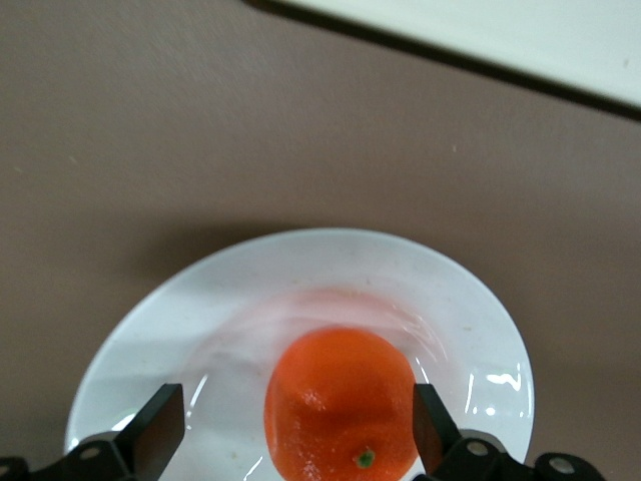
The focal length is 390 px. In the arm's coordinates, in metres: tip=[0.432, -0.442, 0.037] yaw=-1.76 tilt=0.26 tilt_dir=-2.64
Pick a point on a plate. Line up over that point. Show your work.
Plate: at (212, 331)
Going straight down, the gripper lands at: (299, 391)
Offset right in the image: about -0.037 m
Offset up in the image: about 0.016 m
Image right, in the arm's axes = (cos(yaw), sin(yaw)) = (cos(-1.76), sin(-1.76)) = (-0.188, -0.982)
Image up, in the arm's axes = (-sin(yaw), cos(yaw)) = (0.982, -0.188)
Move = offset right * image right + offset up * image up = -0.037 * (-0.188, -0.982) + 0.016 * (0.982, -0.188) = (0.023, 0.033) m
Target = tip + move = (0.432, -0.442) + (0.023, 0.033) = (0.455, -0.409) m
Distance to move = sqrt(0.023^2 + 0.033^2) = 0.040 m
Lined up already (within 0.02 m)? 0.040 >= 0.02, so no
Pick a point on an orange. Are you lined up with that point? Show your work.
Orange: at (339, 390)
Going straight down, the gripper lands at: (299, 391)
Offset right in the image: about 0.015 m
Offset up in the image: about 0.007 m
Image right, in the arm's axes = (cos(yaw), sin(yaw)) = (cos(-1.76), sin(-1.76)) = (-0.188, -0.982)
Image up, in the arm's axes = (-sin(yaw), cos(yaw)) = (0.982, -0.188)
Move = offset right * image right + offset up * image up = 0.015 * (-0.188, -0.982) + 0.007 * (0.982, -0.188) = (0.004, -0.016) m
Target = tip + move = (0.432, -0.442) + (0.004, -0.016) = (0.436, -0.458) m
Distance to move = sqrt(0.004^2 + (-0.016)^2) = 0.016 m
Lined up (within 0.02 m)? 0.016 < 0.02, so yes
